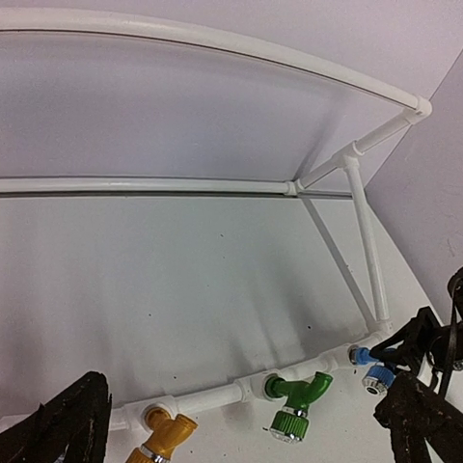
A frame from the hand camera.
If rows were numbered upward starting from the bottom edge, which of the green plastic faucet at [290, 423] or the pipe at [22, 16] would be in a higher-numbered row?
The pipe
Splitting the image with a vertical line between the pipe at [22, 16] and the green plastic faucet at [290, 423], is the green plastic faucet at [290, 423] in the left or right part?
Right
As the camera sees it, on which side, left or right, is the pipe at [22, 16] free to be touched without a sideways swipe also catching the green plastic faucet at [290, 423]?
Left
